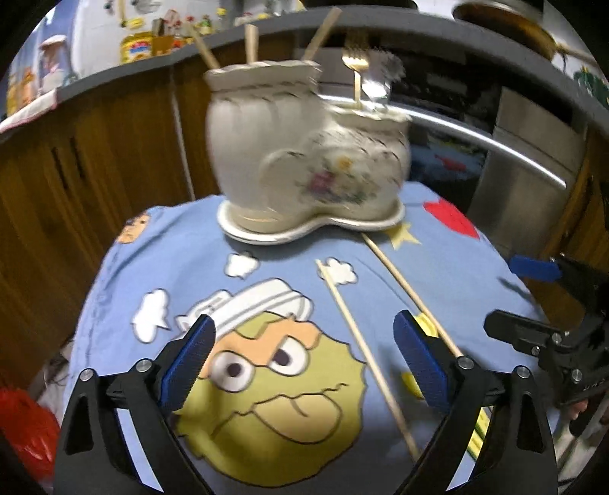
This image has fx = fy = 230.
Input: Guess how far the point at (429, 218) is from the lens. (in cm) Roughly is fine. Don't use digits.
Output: twenty-five centimetres
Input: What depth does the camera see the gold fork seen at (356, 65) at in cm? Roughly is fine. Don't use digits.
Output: nineteen centimetres
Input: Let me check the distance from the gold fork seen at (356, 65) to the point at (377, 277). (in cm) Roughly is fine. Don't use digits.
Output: twenty-two centimetres
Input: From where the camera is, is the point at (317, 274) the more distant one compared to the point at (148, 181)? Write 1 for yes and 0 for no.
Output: 0
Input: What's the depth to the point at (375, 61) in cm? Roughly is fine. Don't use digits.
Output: eighteen centimetres
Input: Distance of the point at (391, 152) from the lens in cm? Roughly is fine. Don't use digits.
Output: sixteen centimetres
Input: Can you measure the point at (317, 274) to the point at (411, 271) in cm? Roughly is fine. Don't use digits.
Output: eight centimetres
